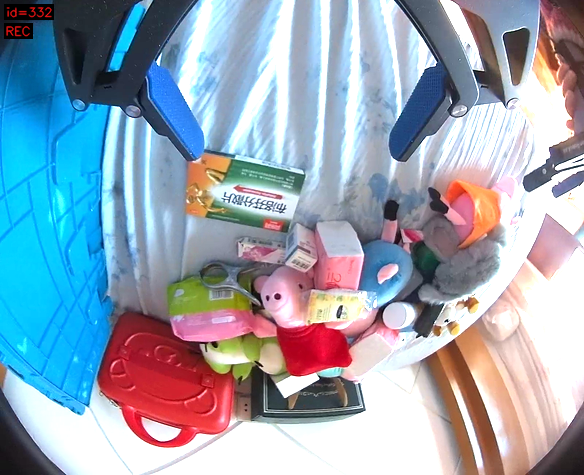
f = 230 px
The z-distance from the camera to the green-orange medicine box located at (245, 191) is 27 centimeters.
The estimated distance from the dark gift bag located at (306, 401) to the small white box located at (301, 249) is 40 centimeters.
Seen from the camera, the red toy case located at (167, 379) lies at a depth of 31 centimeters.
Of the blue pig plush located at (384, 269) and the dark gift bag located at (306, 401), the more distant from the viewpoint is the dark gift bag.
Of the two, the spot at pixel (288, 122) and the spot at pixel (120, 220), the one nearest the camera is the spot at pixel (288, 122).
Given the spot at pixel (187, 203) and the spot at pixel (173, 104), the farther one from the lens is the spot at pixel (187, 203).
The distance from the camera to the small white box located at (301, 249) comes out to 27 centimeters.
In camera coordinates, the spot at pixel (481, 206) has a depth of 24 centimeters.
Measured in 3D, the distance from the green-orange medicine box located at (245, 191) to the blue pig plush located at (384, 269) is 20 centimeters.
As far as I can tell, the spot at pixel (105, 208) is 26 centimeters from the camera.
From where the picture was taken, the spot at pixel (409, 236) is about 33 centimeters away.
